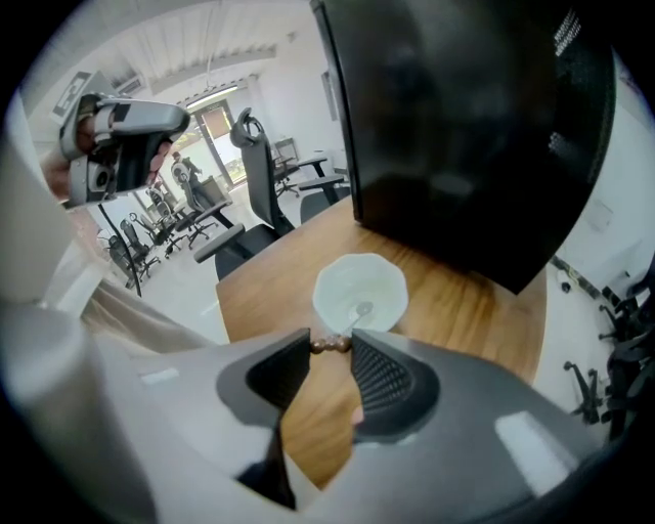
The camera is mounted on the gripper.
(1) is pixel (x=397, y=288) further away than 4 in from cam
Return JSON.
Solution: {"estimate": true}
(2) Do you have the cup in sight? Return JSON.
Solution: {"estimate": true}
